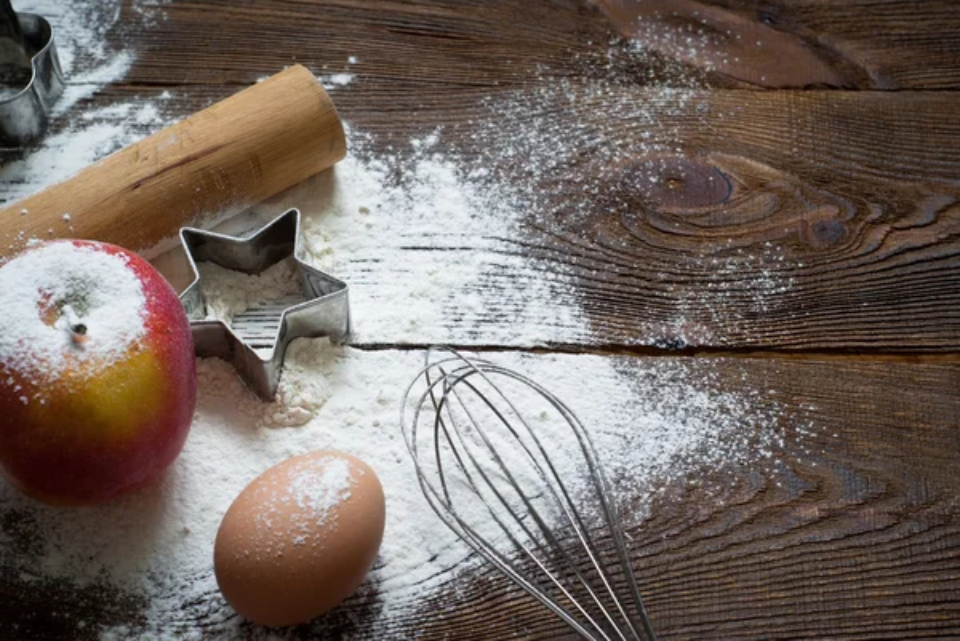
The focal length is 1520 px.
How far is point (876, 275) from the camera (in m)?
0.510
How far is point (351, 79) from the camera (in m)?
0.541
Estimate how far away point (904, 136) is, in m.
0.536
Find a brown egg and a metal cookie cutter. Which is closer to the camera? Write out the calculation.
Brown egg: at (300, 537), depth ≈ 42.3 cm
Metal cookie cutter: at (269, 318), depth ≈ 48.4 cm
Comparison: 42.3 < 48.4
Answer: brown egg
